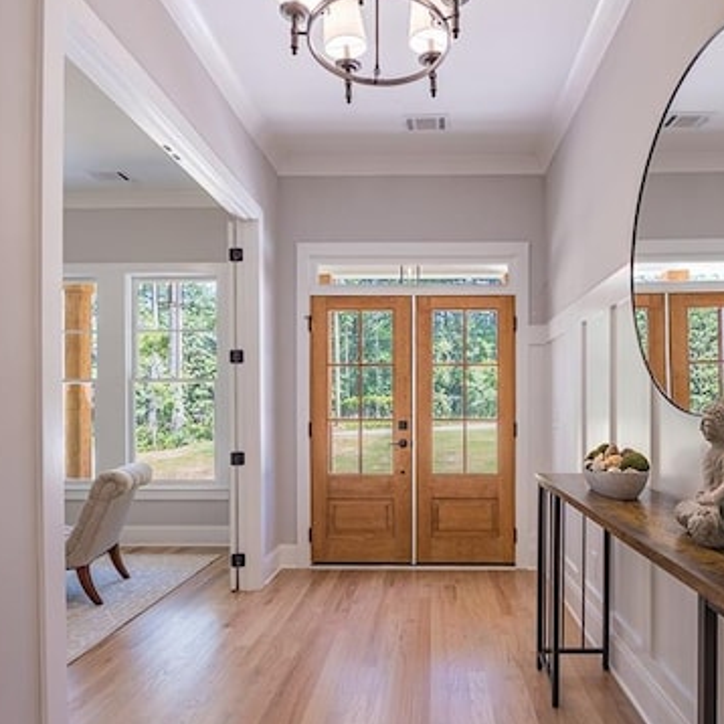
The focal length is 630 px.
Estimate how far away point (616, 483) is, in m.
2.072
